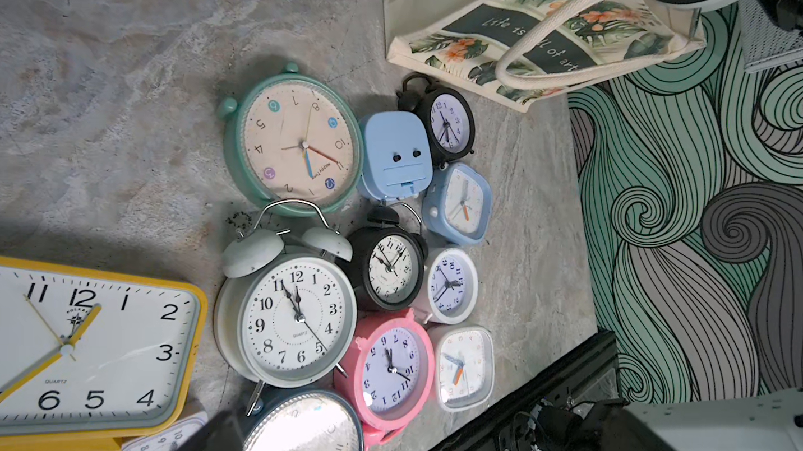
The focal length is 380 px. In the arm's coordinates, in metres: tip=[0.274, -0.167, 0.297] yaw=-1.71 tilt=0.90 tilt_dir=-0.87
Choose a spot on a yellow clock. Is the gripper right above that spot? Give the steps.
Yellow clock: pixel (43, 358)
Going straight down, the gripper lands at: (199, 317)
Gap right in the image: about -0.090 m
Gap up in the image: about -0.014 m
Image right, in the arm's axes = (cos(yaw), sin(yaw)) = (cos(-1.71), sin(-1.71)) = (-0.139, -0.990)
Image up, in the arm's axes = (-sin(yaw), cos(yaw)) = (0.990, -0.139)
Move = gap right * image right + gap up * image up = -0.090 * (-0.139, -0.990) + (-0.014) * (0.990, -0.139) = (-0.001, 0.091) m
Target = tip + move = (0.274, -0.167) + (-0.001, 0.091) = (0.273, -0.076) m
Length of the move = sqrt((-0.001)^2 + 0.091^2) = 0.091 m
Lined up (within 0.02 m)? 0.091 >= 0.02, so no
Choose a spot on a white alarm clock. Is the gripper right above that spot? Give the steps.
White alarm clock: pixel (286, 302)
Going straight down, the gripper lands at: (199, 317)
Gap right in the image: about 0.055 m
Gap up in the image: about 0.011 m
Image right, in the arm's axes = (cos(yaw), sin(yaw)) = (cos(-1.71), sin(-1.71)) = (-0.139, -0.990)
Image up, in the arm's axes = (-sin(yaw), cos(yaw)) = (0.990, -0.139)
Move = gap right * image right + gap up * image up = 0.055 * (-0.139, -0.990) + 0.011 * (0.990, -0.139) = (0.003, -0.056) m
Target = tip + move = (0.274, -0.167) + (0.003, -0.056) = (0.277, -0.223) m
Length of the move = sqrt(0.003^2 + (-0.056)^2) = 0.056 m
Lined up (within 0.02 m)? 0.056 >= 0.02, so no
